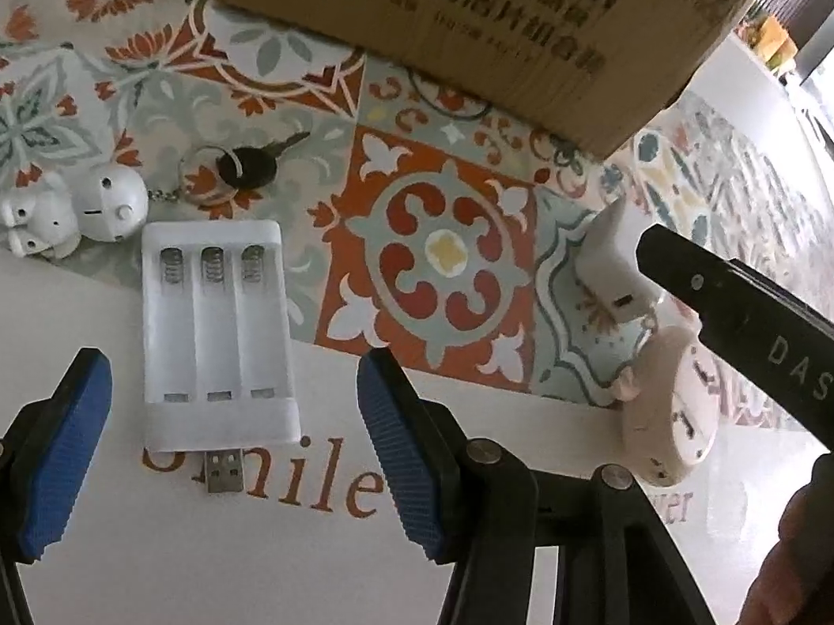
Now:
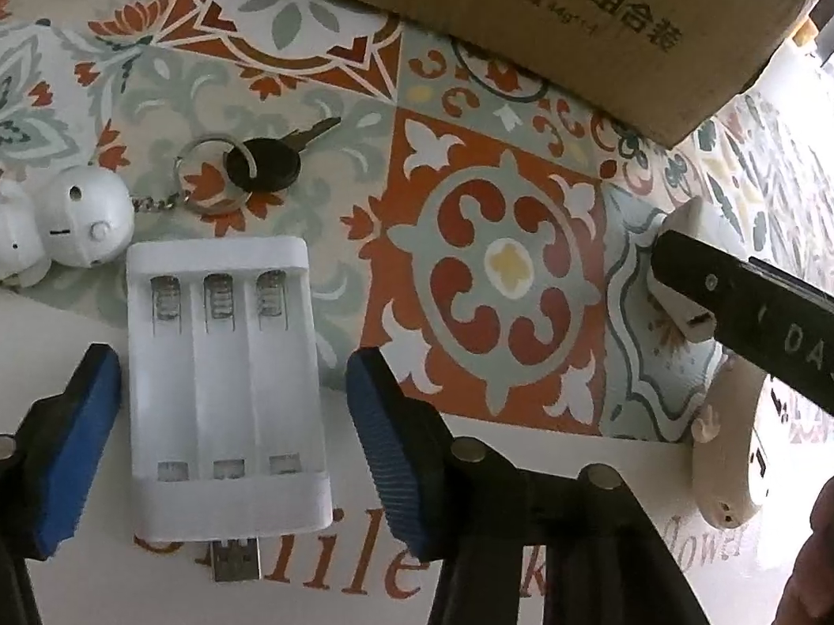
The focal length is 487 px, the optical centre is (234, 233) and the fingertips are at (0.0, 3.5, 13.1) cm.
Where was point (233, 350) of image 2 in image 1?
[223, 307]
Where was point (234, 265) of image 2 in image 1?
[225, 241]
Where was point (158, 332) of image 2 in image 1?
[165, 292]
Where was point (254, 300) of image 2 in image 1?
[240, 269]
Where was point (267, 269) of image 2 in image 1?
[251, 244]
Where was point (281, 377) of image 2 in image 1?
[261, 329]
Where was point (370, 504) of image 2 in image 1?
[333, 435]
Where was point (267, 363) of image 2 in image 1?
[250, 318]
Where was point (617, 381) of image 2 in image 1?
[546, 349]
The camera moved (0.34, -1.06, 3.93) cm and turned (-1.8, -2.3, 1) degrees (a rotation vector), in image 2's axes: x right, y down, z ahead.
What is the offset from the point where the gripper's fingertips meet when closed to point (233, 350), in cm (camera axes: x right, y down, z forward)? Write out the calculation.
Same point in image 1: (223, 307)
Lens distortion: small
Without the rotation = (223, 307) rotated by (1.8, 2.3, -1) degrees = (244, 291)
Shift in y = 291 - 350 = -59 px
Pixels from centre = 291 - 233 = 58 px
Depth = (focal length · move down - pixels from centre · move ahead) / shift = (487 · (-1.06) - 58 · 3.93) / (-59) = (-516.22 - 227.94) / (-59) = -744.16 / (-59) = 12.6 cm
Right of the camera = (x - centre x) · depth / focal length = (233 - 234) · 12.6 / 487 = 0.0 cm
Down from the camera = (y - centre y) · depth / focal length = (350 - 233) · 12.6 / 487 = 3.0 cm
Offset = (right, down, depth) - fingertips = (0.0, 3.0, 12.6) - (0.0, 3.5, 13.1) = (0.0, -0.5, -0.5) cm
Would closing now pinch that exact spot? yes
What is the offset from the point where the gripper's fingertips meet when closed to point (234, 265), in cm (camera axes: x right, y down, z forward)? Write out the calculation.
Same point in image 1: (225, 241)
Lens distortion: small
Without the rotation = (225, 241) rotated by (1.8, 2.3, -1) degrees = (245, 226)
Shift in y = 226 - 265 = -39 px
Pixels from centre = 226 - 233 = -7 px
Depth = (focal length · move down - pixels from centre · move ahead) / shift = (487 · (-1.06) - (-7) · 3.93) / (-39) = (-516.22 - (-27.51)) / (-39) = -488.71 / (-39) = 12.5 cm
Right of the camera = (x - centre x) · depth / focal length = (234 - 234) · 12.5 / 487 = 0.0 cm
Down from the camera = (y - centre y) · depth / focal length = (265 - 233) · 12.5 / 487 = 0.8 cm
Offset = (right, down, depth) - fingertips = (0.0, 0.8, 12.5) - (0.0, 3.5, 13.1) = (0.0, -2.7, -0.6) cm
Would closing now pinch that exact spot? no
